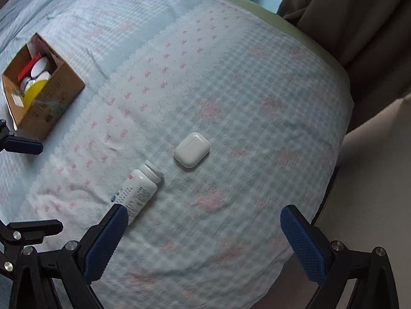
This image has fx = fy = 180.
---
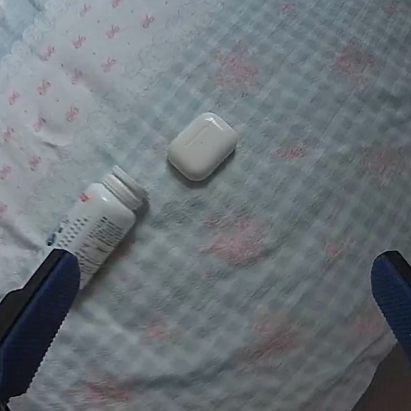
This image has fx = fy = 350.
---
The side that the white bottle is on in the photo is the left.
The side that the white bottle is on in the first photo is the left.
